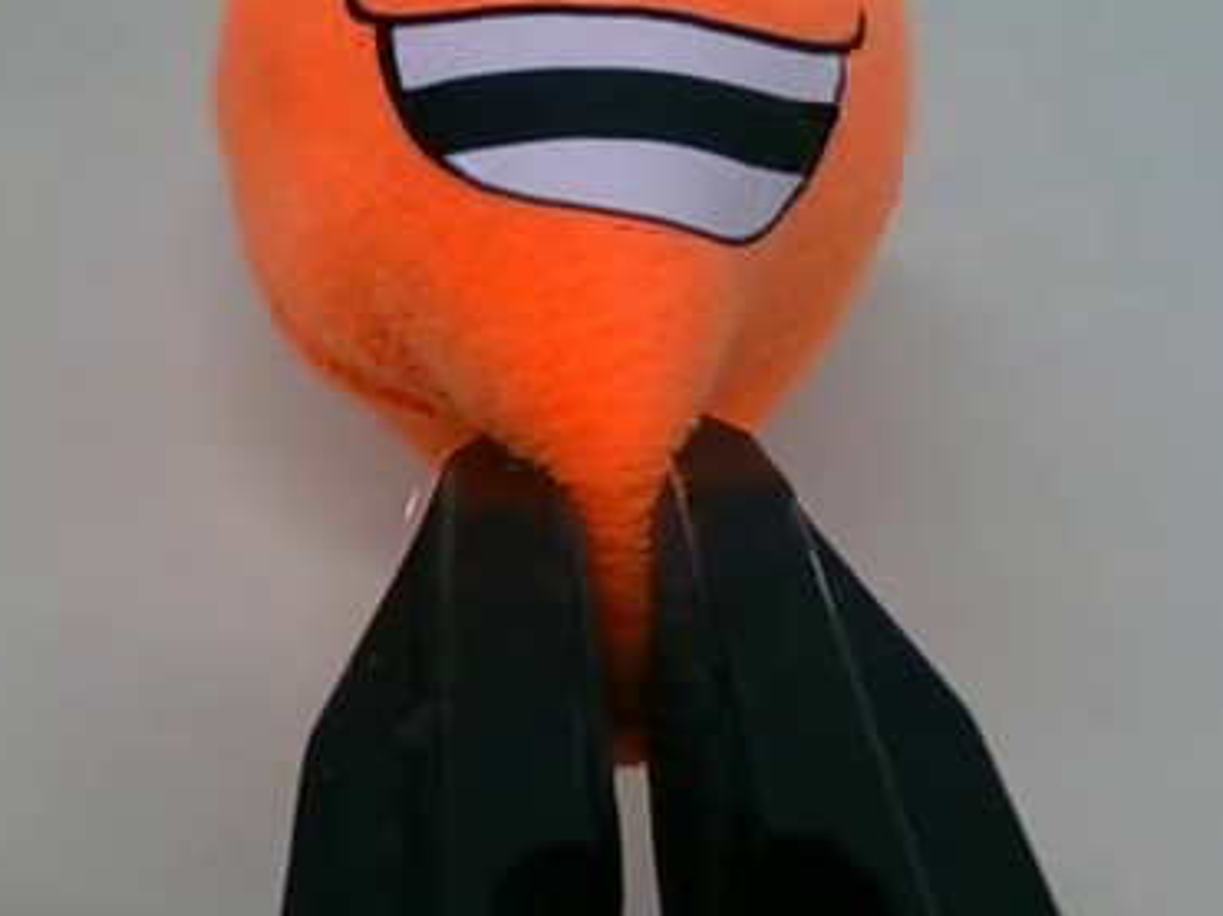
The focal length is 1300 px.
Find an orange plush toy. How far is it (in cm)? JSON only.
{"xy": [565, 57], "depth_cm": 9.6}
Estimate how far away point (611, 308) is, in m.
0.09
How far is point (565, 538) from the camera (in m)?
0.08
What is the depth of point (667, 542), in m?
0.08
